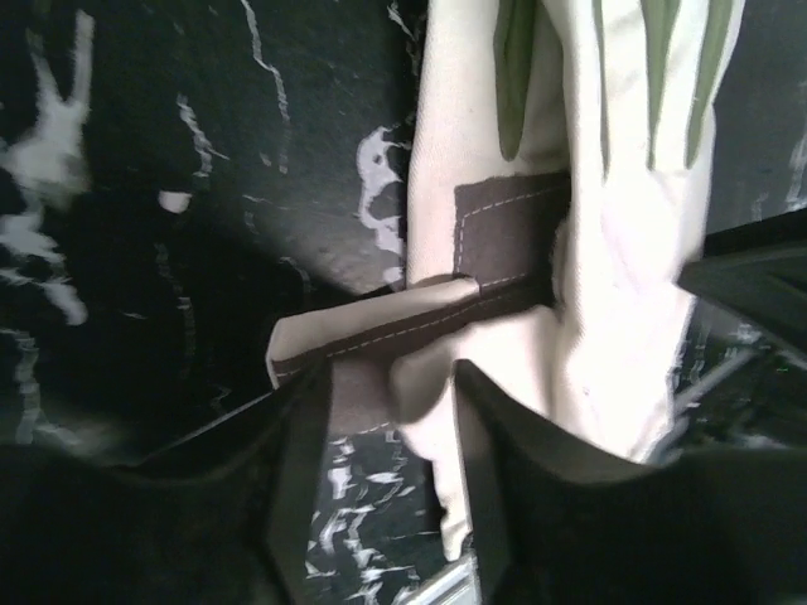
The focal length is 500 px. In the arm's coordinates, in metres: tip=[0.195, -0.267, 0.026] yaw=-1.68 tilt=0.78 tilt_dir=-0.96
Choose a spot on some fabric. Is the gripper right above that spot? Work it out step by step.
Fabric: pixel (623, 76)
Going straight down, the gripper lands at: (373, 356)
Gap right in the picture ≈ 0.071 m
Gap up in the picture ≈ 0.082 m
Picture right, in the arm's axes = (cos(yaw), sin(yaw)) = (cos(-1.68), sin(-1.68)) = (-0.109, -0.994)
Picture up, in the arm's axes = (-sin(yaw), cos(yaw)) = (0.994, -0.109)
Move = gap right × picture right + gap up × picture up = 0.071 × (-0.109, -0.994) + 0.082 × (0.994, -0.109) = (0.074, -0.080) m
New position = tip + move = (0.195, -0.267) + (0.074, -0.080) = (0.269, -0.347) m
Length of the move = √(0.074² + (-0.080)²) = 0.109 m
Lined up (within 0.02 m)? 0.109 ≥ 0.02, so no
